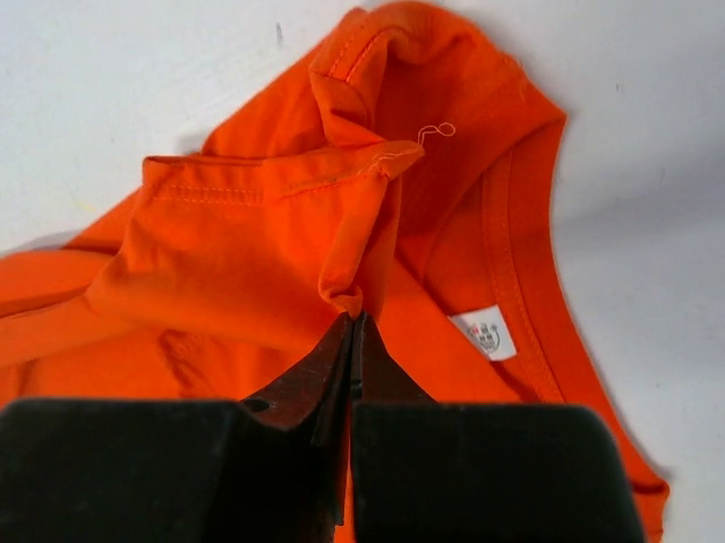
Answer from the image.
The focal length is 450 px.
How long would the white neck label be if I held it up to a ruler? In mm, please. Return JSON.
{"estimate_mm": 25}

Quick check: width of the white neck label? In mm, please. Return JSON.
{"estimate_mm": 18}

Depth estimate for the white neck label, please. In mm, please. Return JSON.
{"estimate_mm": 206}

